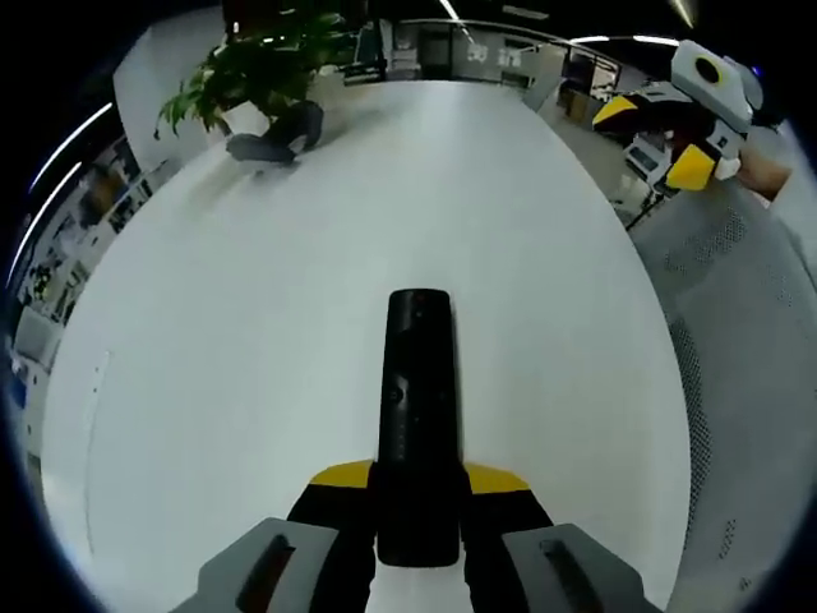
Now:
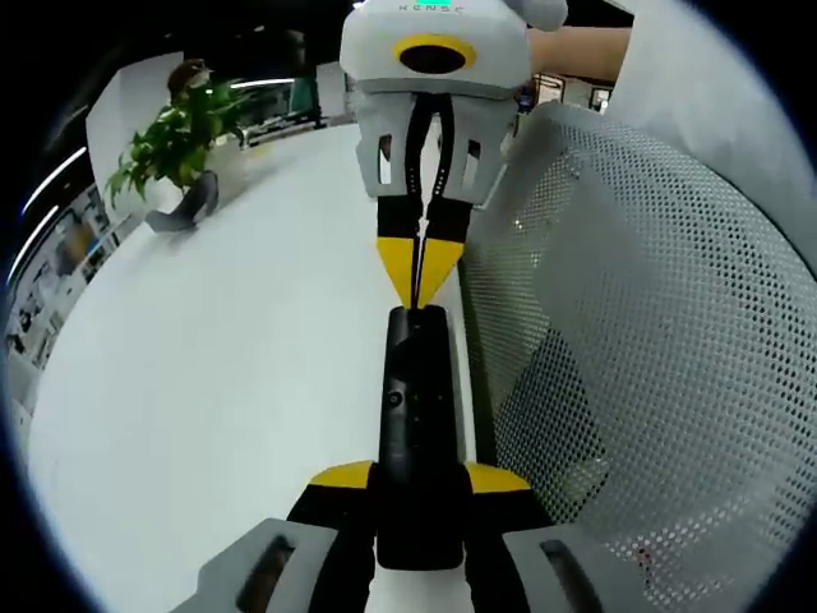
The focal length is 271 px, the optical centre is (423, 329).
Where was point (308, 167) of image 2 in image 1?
[421, 118]
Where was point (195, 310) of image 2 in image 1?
[367, 260]
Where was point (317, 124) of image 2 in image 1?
[381, 77]
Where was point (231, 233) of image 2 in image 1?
[367, 171]
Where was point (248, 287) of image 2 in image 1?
[452, 243]
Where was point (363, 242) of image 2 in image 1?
[562, 221]
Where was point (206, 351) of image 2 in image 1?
hidden
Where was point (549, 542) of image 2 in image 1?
on the gripper
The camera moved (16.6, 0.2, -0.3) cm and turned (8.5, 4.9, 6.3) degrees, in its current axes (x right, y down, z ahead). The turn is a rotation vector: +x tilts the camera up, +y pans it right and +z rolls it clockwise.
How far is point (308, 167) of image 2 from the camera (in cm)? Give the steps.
In image 1: (421, 118)
Lens distortion: too large to triangulate
Depth by eye ≈ 47.2 cm
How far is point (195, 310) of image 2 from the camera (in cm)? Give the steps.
In image 1: (367, 260)
Lens distortion: too large to triangulate
Depth by eye ≈ 20.0 cm
